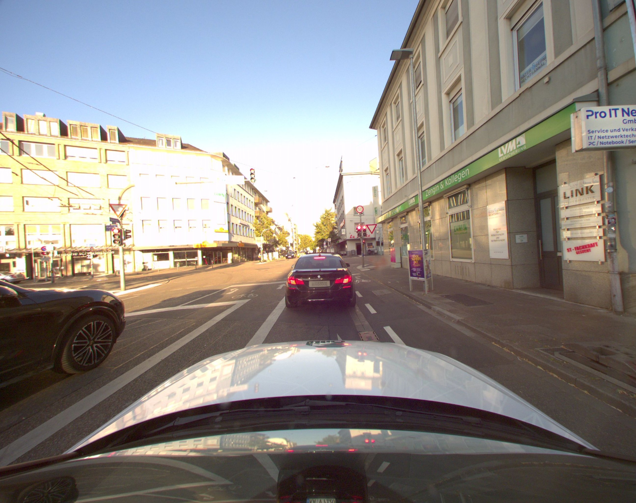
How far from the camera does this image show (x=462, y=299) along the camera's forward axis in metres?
5.81

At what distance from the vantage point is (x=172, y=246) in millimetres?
31420

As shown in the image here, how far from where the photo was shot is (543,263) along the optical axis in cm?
624

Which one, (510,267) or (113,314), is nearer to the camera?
(113,314)

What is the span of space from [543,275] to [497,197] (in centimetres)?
232

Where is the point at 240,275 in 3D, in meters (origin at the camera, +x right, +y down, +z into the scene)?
(-5.75, 1.74, 16.63)

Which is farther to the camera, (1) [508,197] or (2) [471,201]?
(2) [471,201]

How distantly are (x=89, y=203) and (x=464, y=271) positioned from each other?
40.6 meters

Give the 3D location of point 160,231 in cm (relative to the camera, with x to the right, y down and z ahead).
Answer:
(-2221, -244, 3254)

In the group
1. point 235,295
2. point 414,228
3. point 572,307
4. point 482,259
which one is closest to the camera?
point 572,307

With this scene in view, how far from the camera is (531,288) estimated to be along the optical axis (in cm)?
621

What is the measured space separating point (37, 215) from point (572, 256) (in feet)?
146

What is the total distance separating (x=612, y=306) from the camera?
4.09m

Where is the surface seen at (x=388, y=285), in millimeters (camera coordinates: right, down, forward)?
(2476, 1299, 8923)

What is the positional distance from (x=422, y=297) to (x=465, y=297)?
98cm

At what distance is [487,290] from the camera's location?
21.6 feet

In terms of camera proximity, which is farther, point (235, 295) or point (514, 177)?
point (235, 295)

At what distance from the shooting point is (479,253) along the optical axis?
7.60 meters

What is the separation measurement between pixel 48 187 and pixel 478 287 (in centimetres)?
4315

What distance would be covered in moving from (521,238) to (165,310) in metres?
9.95

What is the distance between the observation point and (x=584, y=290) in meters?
4.64

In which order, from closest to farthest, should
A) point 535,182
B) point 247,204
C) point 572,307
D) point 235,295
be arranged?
point 572,307 → point 535,182 → point 235,295 → point 247,204

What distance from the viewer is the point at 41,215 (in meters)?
27.7
